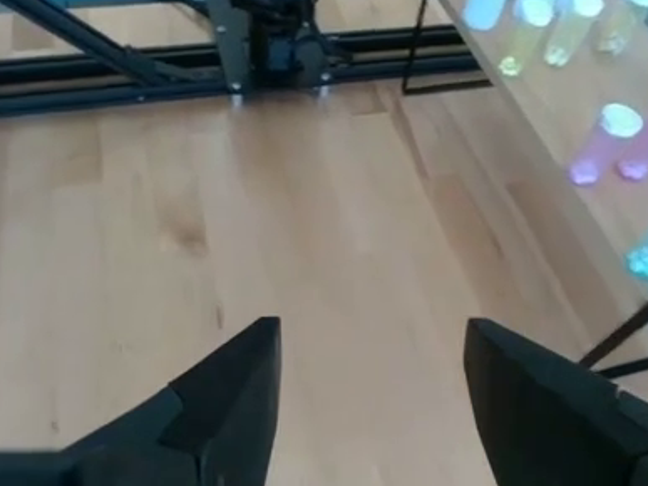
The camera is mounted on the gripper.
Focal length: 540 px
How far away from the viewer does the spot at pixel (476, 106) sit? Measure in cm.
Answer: It's roughly 68.5 centimeters from the lens.
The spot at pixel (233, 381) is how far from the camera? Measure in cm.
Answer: Estimated at 7.7 centimeters.
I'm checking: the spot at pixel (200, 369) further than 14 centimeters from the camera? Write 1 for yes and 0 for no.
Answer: 0
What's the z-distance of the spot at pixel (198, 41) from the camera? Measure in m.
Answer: I'd say 0.699 meters.
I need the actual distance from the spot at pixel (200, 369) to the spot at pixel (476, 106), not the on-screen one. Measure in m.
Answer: Looks like 0.667 meters.
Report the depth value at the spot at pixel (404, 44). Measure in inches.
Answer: Somewhere near 28.1 inches.
